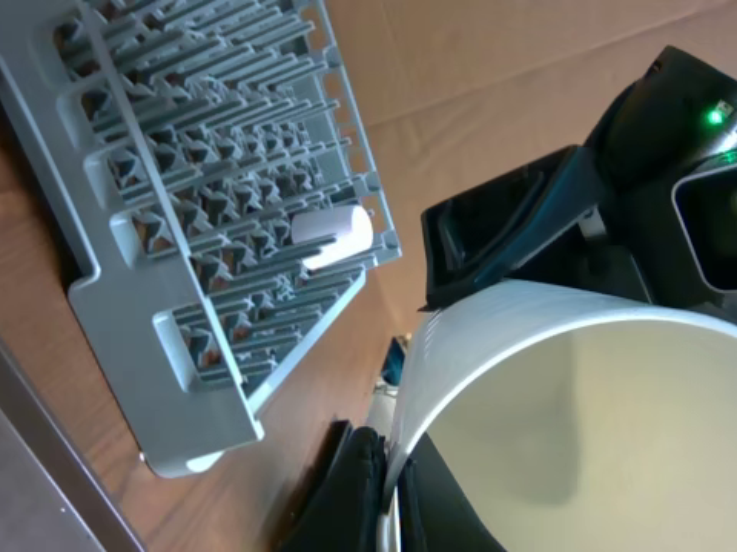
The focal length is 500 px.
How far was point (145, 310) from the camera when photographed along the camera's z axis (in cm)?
34.3

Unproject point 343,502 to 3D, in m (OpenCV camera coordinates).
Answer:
(-0.003, 0.029, 0.064)

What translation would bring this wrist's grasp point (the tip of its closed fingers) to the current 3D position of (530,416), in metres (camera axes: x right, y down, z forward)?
(0.042, 0.005, 0.040)

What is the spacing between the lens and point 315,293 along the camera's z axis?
1.974ft

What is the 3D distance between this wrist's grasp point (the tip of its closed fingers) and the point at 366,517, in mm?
29

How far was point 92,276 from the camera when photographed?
343mm

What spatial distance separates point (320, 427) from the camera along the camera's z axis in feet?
2.098

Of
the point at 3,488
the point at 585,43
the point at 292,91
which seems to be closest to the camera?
the point at 3,488

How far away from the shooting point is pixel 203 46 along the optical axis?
16.32 inches

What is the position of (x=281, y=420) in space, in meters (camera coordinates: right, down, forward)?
(-0.097, 0.164, 0.565)

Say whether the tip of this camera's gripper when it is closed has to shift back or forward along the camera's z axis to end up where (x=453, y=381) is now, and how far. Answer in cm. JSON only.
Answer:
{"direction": "back", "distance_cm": 1.9}

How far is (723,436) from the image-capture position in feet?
0.312

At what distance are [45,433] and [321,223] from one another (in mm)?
373

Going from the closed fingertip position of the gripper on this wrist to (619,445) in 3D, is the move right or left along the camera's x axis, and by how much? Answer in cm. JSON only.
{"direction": "right", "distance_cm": 5.9}

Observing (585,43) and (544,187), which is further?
(585,43)

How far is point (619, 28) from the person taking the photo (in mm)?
726

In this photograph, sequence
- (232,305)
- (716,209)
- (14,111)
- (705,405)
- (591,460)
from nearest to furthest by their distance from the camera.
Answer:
(705,405) < (591,460) < (716,209) < (14,111) < (232,305)

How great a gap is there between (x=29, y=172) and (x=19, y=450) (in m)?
0.184

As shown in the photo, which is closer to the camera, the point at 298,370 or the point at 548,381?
the point at 548,381

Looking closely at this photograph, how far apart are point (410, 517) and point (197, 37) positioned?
1.417 ft

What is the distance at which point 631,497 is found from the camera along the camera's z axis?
0.112 m

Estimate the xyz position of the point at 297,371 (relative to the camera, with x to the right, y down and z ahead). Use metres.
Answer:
(-0.087, 0.118, 0.617)

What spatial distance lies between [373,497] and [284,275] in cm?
52.1

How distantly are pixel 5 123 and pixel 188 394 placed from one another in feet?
0.725

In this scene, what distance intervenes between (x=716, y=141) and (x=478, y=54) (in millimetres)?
649

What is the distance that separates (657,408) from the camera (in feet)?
0.358

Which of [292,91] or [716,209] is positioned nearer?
[716,209]
